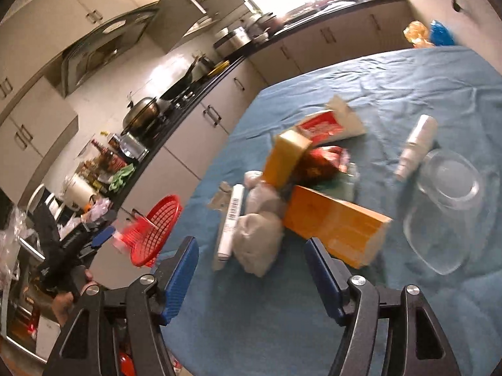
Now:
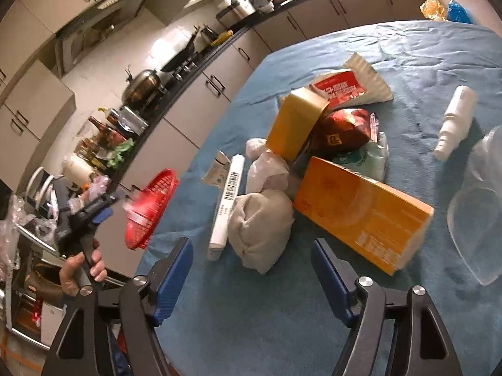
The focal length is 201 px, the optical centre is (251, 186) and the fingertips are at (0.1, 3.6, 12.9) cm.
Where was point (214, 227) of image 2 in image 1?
[220, 241]
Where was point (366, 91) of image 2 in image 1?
[343, 128]
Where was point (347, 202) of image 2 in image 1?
[322, 218]
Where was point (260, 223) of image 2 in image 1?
[258, 236]
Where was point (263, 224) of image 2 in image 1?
[260, 237]
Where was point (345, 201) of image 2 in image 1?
[321, 218]
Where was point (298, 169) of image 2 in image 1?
[285, 195]
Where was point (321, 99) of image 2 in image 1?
[305, 139]
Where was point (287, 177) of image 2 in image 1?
[278, 202]
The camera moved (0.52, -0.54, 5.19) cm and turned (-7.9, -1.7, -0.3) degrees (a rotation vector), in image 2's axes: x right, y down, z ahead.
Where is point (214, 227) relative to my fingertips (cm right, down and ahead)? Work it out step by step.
In image 1: (220, 241)
Lens distortion: too large to triangulate
Depth ≈ 17.8 cm
Right of the camera = (x - centre x) * depth / focal length = (214 - 251) * 17.8 / 201 = -3.3 cm
Down from the camera = (y - centre y) * depth / focal length = (227 - 186) * 17.8 / 201 = 3.6 cm
From the fingertips = (right, down, depth) - fingertips = (-3.3, 3.6, 17.8) - (0.1, 3.6, 12.9) = (-3.4, 0.0, 4.9) cm
Between the fingers? no
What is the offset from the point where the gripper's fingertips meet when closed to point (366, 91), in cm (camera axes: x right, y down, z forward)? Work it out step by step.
In image 1: (343, 128)
Lens distortion: too large to triangulate
Depth ≈ 18.8 cm
Right of the camera ≈ 13.4 cm
Down from the camera ≈ -11.2 cm
From the fingertips = (right, down, depth) - fingertips = (13.4, -11.2, 18.8) - (0.1, 3.6, 12.9) = (13.3, -14.8, 5.9) cm
Between the fingers? no
